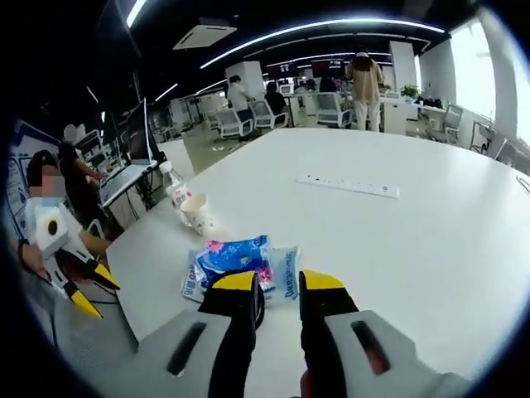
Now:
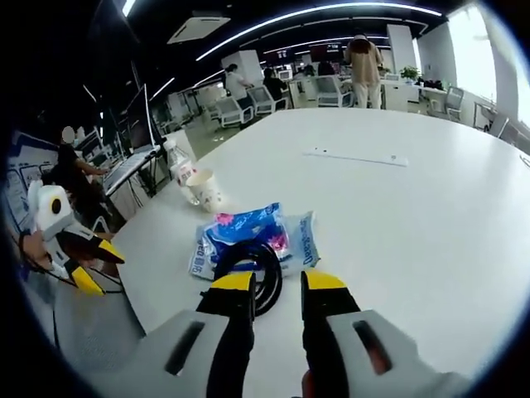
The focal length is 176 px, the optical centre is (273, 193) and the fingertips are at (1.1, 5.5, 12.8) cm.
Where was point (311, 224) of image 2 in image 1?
[295, 259]
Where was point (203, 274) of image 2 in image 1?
[194, 296]
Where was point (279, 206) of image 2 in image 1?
[267, 239]
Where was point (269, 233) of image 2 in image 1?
[255, 265]
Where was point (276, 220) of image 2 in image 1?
[262, 255]
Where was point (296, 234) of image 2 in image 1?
[280, 266]
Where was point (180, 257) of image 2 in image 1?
[173, 277]
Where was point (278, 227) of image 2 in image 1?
[264, 261]
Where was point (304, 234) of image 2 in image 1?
[288, 268]
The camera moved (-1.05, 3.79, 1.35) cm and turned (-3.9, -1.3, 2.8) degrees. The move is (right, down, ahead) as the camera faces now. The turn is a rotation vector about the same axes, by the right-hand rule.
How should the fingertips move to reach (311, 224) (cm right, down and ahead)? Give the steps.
In image 1: (295, 259)
Lens distortion: too large to triangulate
Depth ≈ 24.4 cm
Right of the camera ≈ 5.5 cm
Down from the camera ≈ 4.4 cm
Offset = (right, down, depth) − fingertips = (5.5, 4.4, 24.4) − (1.1, 5.5, 12.8) = (4.4, -1.1, 11.6) cm
If I closed now, would that point be between the fingertips? no
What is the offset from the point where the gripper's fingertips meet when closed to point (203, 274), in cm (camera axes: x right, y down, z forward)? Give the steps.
In image 1: (194, 296)
Lens distortion: too large to triangulate
Depth ≈ 23.8 cm
Right of the camera ≈ -10.9 cm
Down from the camera ≈ 12.6 cm
Offset = (right, down, depth) − fingertips = (-10.9, 12.6, 23.8) − (1.1, 5.5, 12.8) = (-12.0, 7.1, 11.0) cm
If I closed now, would that point be between the fingertips? no
